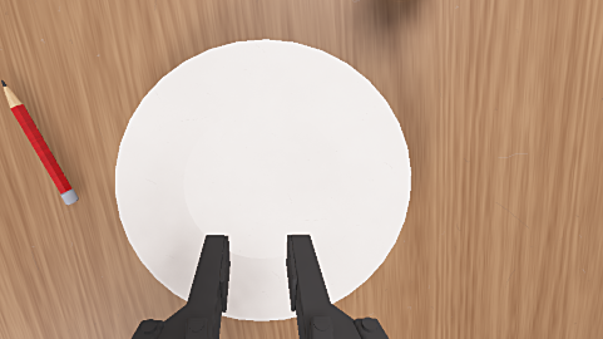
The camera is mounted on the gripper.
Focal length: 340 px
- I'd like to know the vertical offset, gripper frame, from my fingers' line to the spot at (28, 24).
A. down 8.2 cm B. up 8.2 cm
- B.
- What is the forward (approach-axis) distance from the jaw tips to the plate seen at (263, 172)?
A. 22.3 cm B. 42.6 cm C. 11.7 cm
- C.
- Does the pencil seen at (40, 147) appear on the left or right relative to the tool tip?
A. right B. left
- B.
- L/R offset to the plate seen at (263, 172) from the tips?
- Right 0.6 cm.
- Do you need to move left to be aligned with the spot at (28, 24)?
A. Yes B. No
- A.
